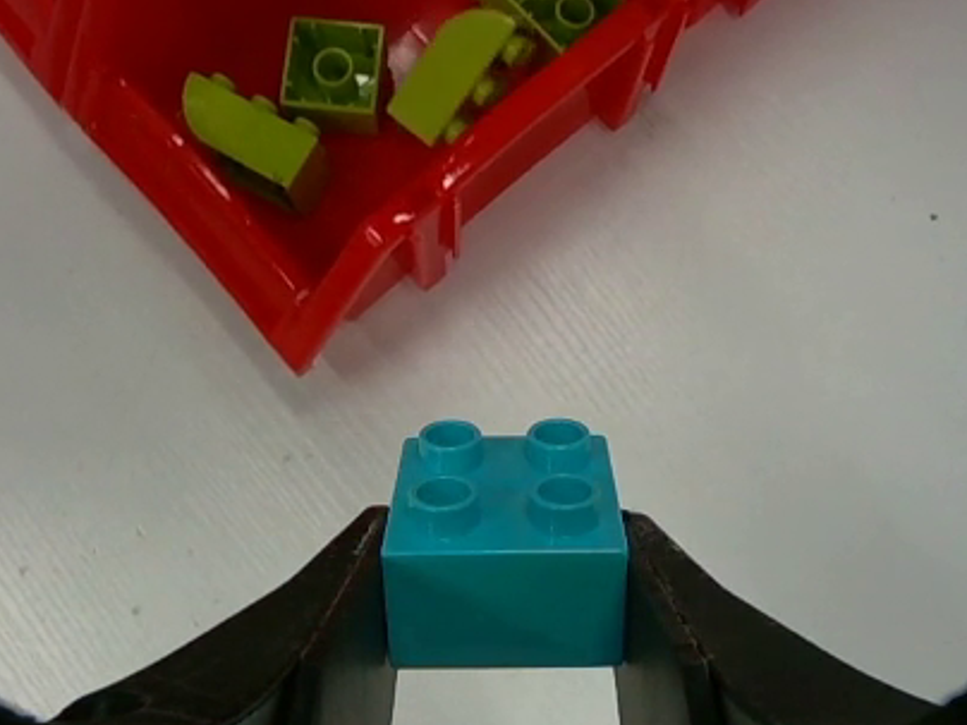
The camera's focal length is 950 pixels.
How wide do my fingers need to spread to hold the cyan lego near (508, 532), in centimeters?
3.1 centimeters.
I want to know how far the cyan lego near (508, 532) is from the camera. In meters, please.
0.122 meters.
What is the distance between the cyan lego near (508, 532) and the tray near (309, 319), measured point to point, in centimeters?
16.7 centimeters.
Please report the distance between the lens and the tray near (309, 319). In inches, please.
10.8 inches.
